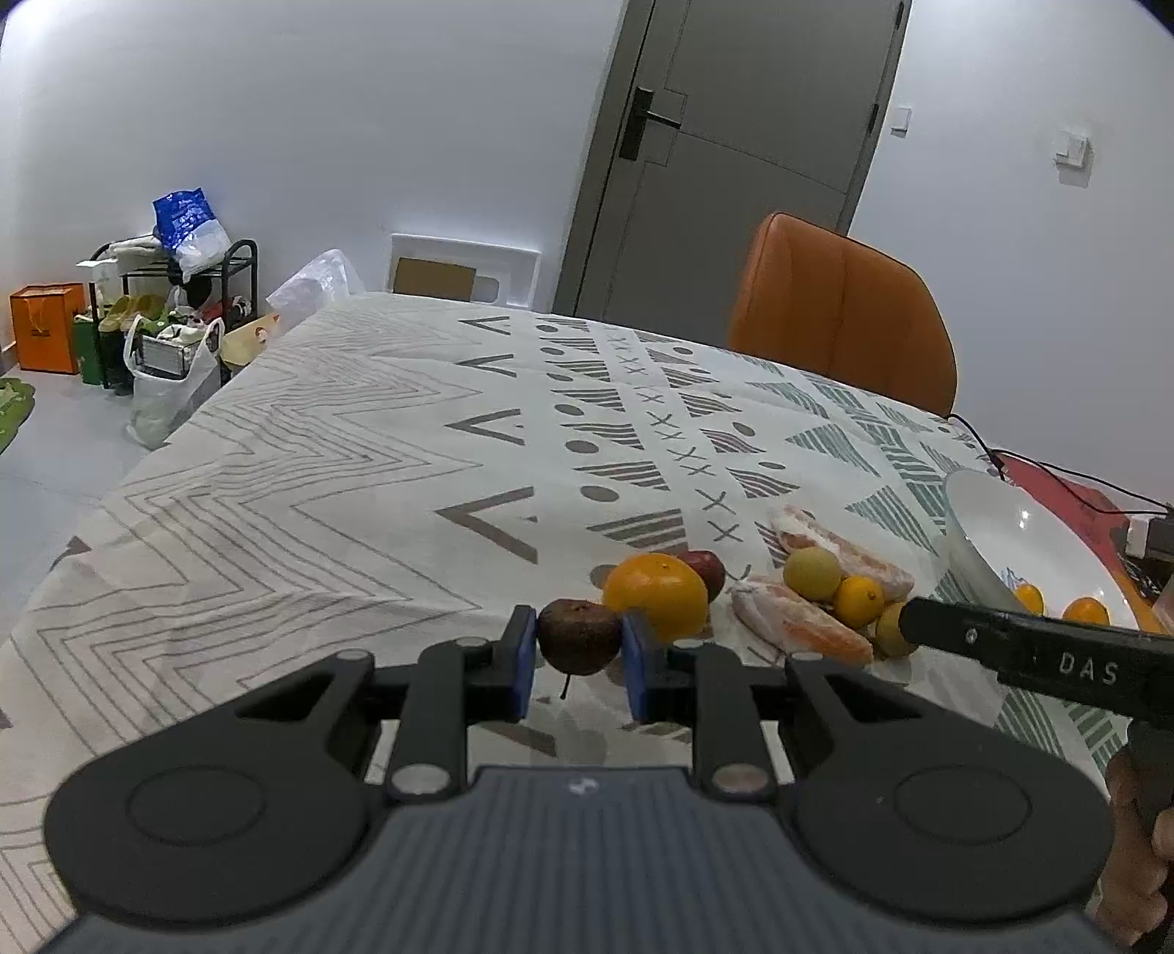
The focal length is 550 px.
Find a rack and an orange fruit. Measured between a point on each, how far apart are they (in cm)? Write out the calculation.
Rack: at (234, 263), depth ≈ 135.7 cm
Orange fruit: at (658, 584), depth ≈ 18.8 cm
Offset in the image plane ≈ 135.0 cm
Depth offset = 135.7 - 18.8 = 116.9 cm
Distance = √(offset in the image plane² + depth offset²) = √(135.0² + 116.9²) = 178.6 cm
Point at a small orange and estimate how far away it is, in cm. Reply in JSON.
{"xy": [858, 604], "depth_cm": 22.8}
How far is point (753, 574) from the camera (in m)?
0.235
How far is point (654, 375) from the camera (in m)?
0.414
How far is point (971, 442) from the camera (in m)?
0.506
